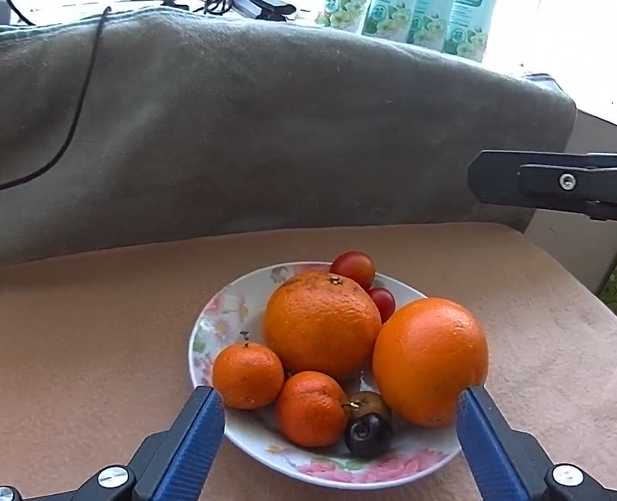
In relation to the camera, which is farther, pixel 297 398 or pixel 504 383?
pixel 504 383

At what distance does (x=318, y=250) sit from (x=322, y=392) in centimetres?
17.9

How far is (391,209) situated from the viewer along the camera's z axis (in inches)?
15.95

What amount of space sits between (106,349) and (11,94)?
7.42 inches

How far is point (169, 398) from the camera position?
0.747ft

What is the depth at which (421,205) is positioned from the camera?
41.7 centimetres

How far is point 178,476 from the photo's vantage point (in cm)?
7.6

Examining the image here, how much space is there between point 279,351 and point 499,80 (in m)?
0.330

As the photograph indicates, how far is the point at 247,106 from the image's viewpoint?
288 millimetres

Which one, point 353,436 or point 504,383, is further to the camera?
point 504,383

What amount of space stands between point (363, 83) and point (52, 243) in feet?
0.891

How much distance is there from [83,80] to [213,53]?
0.092m

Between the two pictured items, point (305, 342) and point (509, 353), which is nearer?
point (305, 342)

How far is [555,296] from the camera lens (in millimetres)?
374

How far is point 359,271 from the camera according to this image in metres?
0.288

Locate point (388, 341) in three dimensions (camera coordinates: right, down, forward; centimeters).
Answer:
(4.2, 4.8, 21.5)

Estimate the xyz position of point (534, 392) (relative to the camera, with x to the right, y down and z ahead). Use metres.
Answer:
(0.165, 0.102, 0.262)

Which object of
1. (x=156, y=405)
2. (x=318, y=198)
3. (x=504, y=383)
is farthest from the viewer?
(x=318, y=198)

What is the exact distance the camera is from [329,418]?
19.5 cm

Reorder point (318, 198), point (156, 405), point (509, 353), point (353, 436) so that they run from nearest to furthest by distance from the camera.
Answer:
point (353, 436), point (156, 405), point (509, 353), point (318, 198)

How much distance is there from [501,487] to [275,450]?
0.136 meters

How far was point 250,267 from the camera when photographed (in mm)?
336

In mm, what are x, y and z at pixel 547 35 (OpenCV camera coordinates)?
(837, -800, 1193)
